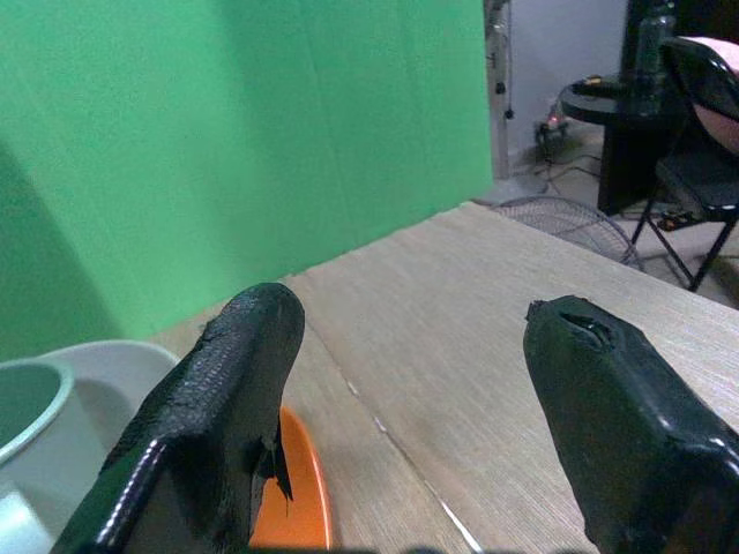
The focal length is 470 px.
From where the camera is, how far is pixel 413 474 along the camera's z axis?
253 millimetres

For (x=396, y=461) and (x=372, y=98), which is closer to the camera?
(x=396, y=461)

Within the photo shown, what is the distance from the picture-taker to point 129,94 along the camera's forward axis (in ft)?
1.085

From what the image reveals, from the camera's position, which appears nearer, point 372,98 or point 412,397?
point 412,397

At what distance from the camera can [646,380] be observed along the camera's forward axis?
0.066 meters

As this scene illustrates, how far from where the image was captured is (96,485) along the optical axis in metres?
0.059

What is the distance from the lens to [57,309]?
0.362 meters

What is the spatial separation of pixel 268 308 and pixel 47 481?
0.171 m

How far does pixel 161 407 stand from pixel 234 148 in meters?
0.347

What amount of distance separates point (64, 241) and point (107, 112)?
10.0cm

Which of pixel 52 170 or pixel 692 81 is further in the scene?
pixel 692 81

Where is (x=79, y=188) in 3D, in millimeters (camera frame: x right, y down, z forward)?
(-210, -64, 338)

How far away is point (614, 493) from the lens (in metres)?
0.070

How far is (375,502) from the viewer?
24.4cm

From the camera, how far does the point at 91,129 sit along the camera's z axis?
0.328 meters

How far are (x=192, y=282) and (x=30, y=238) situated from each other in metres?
0.116

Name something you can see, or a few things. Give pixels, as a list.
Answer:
- orange plate (297, 498)

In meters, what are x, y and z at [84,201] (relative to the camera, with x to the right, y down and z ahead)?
(-0.209, -0.055, 0.343)
